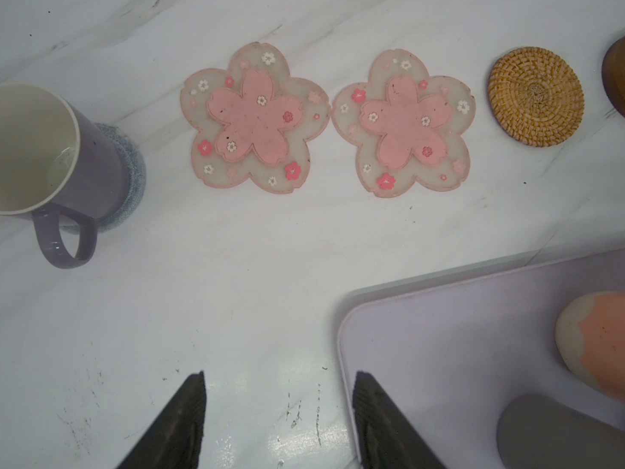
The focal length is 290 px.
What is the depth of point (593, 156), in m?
0.308
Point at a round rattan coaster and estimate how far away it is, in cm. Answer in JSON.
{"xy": [534, 87], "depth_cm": 30.9}
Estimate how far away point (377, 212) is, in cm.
29.0
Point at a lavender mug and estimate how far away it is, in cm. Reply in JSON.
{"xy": [35, 162], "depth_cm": 25.4}
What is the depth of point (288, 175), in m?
0.291
